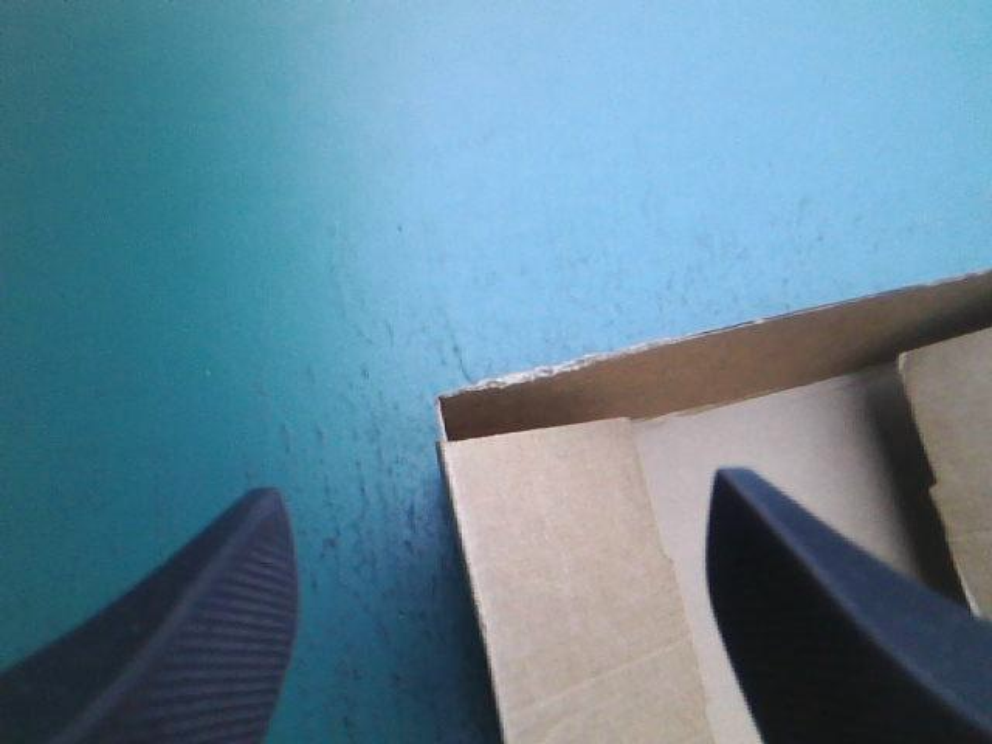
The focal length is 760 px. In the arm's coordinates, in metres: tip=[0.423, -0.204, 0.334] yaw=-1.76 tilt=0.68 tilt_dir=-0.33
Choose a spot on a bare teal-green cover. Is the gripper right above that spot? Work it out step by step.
Bare teal-green cover: pixel (231, 231)
Spot straight below the gripper: (437, 567)
Offset right in the image: about -0.107 m
Offset up in the image: about 0.172 m
Image right, in the arm's axes = (cos(yaw), sin(yaw)) = (cos(-1.76), sin(-1.76)) = (-0.188, -0.982)
Image up, in the arm's axes = (-sin(yaw), cos(yaw)) = (0.982, -0.188)
Move = offset right * image right + offset up * image up = -0.107 * (-0.188, -0.982) + 0.172 * (0.982, -0.188) = (0.189, 0.073) m
New position = tip + move = (0.423, -0.204) + (0.189, 0.073) = (0.612, -0.131) m
Length of the move = sqrt(0.189^2 + 0.073^2) = 0.203 m
Lined up (within 0.02 m)? 0.203 >= 0.02, so no
